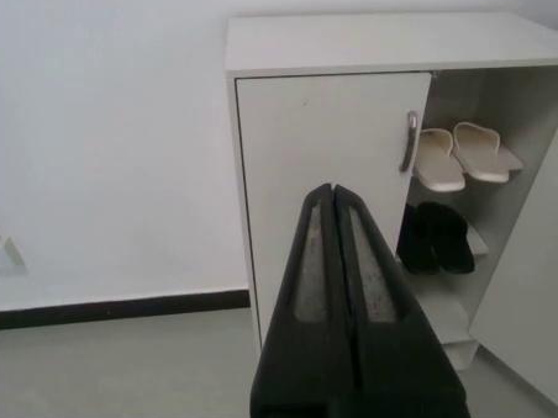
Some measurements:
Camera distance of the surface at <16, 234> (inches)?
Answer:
41.3 in
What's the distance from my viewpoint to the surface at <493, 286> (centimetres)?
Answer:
87.6 cm
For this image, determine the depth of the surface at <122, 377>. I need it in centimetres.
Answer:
111.7 cm
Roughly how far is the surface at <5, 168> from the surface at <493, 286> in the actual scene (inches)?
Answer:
44.6 in
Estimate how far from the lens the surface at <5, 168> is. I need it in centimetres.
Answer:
93.7 cm
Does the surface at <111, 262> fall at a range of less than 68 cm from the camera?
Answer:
No
